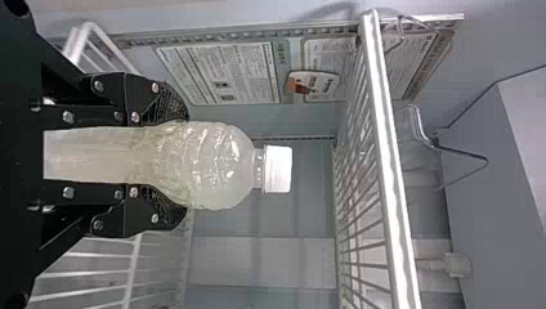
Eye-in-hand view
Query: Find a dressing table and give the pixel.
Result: The camera can't see the dressing table from here.
